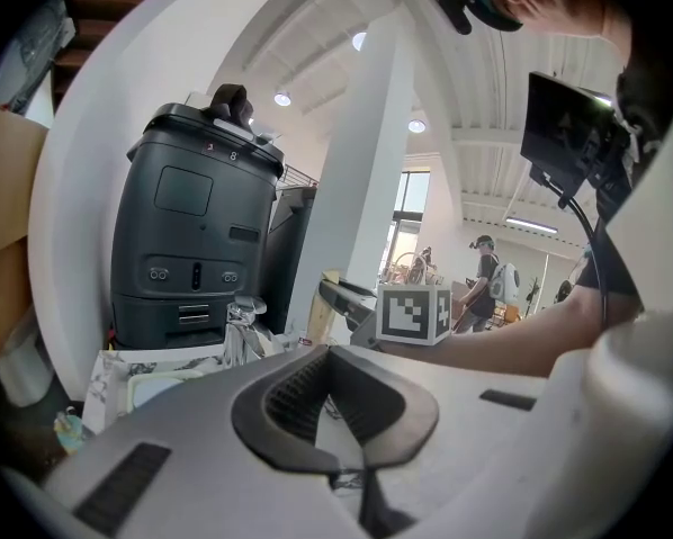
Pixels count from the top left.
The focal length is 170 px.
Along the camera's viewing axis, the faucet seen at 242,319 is 0.20 m out.
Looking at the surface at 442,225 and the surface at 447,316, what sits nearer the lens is the surface at 447,316.
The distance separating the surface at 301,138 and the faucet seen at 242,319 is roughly 6.38 m.
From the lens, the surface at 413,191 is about 5.23 m away.
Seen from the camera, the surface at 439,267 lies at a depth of 4.49 m.
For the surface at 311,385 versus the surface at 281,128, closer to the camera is the surface at 311,385.
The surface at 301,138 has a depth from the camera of 4.69 m.
